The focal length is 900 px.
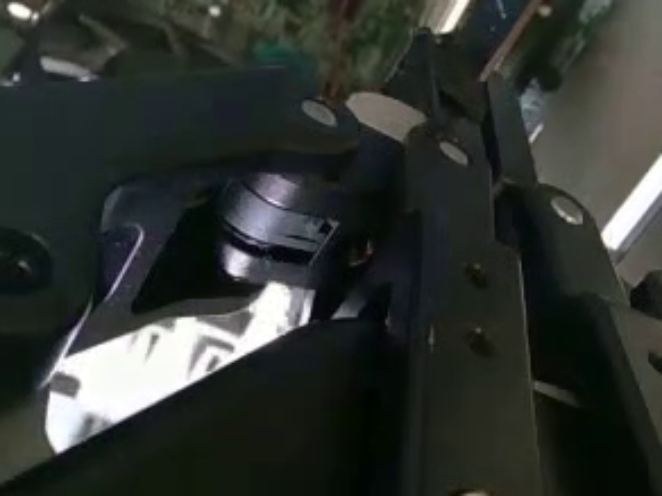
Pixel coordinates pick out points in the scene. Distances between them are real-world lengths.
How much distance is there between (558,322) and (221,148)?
1.66 inches

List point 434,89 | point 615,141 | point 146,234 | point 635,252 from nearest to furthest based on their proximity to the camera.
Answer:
point 146,234
point 434,89
point 635,252
point 615,141

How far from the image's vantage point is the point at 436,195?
0.340 ft

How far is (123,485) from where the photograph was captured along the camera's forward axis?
67 mm

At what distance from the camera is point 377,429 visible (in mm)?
78

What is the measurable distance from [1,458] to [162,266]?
0.113 feet

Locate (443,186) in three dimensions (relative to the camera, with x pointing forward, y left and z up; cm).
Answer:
(10.7, -1.3, 0.7)

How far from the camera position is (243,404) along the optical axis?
0.077 metres

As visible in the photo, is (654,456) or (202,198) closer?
(654,456)

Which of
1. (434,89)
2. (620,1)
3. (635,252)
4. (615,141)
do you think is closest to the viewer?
(434,89)

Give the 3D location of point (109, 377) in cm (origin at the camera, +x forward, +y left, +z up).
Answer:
(55.1, 12.7, -7.3)

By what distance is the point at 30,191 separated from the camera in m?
0.080

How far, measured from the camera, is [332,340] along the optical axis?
8.8 cm

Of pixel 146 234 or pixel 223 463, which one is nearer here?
pixel 223 463

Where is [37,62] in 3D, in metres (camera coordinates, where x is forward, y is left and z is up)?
(0.300, 0.096, 0.061)

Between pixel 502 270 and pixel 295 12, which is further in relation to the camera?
pixel 295 12

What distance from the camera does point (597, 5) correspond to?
15.70 inches

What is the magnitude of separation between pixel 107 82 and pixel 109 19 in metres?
0.264

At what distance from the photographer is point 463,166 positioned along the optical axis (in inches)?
4.48

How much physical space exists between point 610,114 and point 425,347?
31.7 centimetres

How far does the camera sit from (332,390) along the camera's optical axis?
0.082 meters

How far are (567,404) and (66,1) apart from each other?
294 mm
